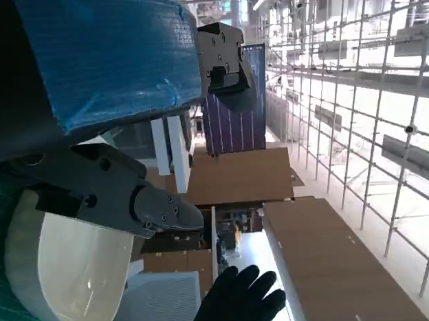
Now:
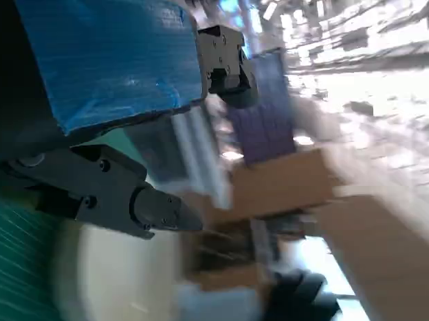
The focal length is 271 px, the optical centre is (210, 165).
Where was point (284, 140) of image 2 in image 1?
[253, 136]
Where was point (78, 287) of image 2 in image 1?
[35, 263]
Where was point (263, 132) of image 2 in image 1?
[235, 125]
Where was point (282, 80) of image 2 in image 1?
[263, 77]
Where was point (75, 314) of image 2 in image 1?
[29, 290]
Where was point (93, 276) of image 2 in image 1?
[50, 252]
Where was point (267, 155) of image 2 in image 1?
[235, 148]
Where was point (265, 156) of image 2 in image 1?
[234, 148]
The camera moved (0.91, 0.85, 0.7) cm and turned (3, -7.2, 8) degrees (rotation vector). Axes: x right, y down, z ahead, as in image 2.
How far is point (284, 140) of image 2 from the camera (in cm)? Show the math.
In image 1: (253, 136)
Lens distortion: small
Without the rotation = (253, 136) rotated by (-3, 7.2, -8) degrees = (285, 141)
Shift in x = 285 - 284 = 1 px, too small to triangulate
Depth ≈ 158.5 cm
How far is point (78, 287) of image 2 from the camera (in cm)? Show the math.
In image 1: (35, 263)
Lens distortion: small
Without the rotation = (35, 263) rotated by (-3, 7.2, -8) degrees = (92, 292)
Shift in x = 92 - 78 = 14 px
Pixels from centre = 92 - 210 = -118 px
Depth = (focal length * move right - pixels from centre * move ahead) / shift = (271 * 0.91 - (-118) * 0.7) / 14 = (246.61 - (-82.6)) / 14 = 329.21 / 14 = 23.5 cm
